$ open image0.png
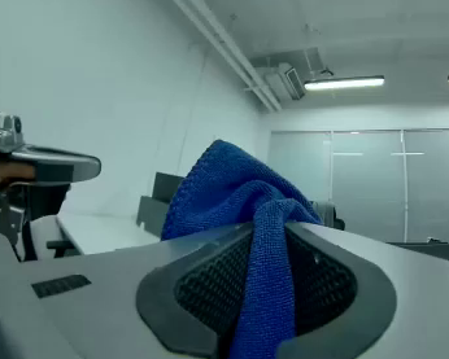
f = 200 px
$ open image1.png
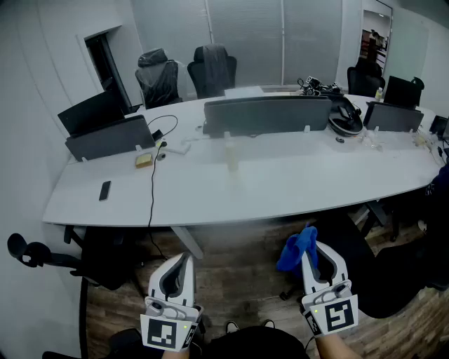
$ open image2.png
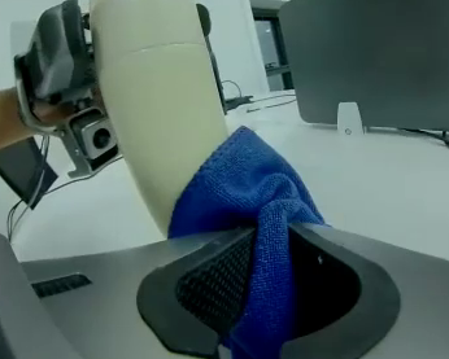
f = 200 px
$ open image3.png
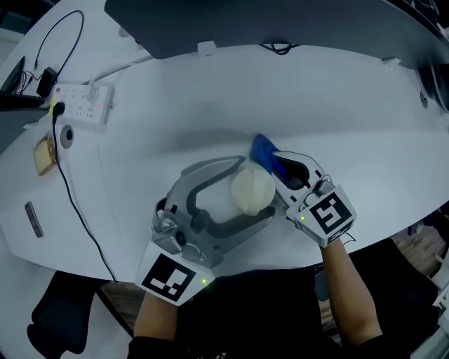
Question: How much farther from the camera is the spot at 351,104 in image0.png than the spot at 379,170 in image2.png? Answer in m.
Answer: 2.50 m

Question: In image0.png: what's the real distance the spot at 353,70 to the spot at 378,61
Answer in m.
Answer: around 0.48 m

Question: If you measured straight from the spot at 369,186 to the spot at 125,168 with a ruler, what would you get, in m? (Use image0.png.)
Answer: around 3.12 m

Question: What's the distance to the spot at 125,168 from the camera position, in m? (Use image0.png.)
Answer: around 1.71 m

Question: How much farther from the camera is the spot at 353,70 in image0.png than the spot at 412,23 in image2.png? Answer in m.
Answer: 2.51 m

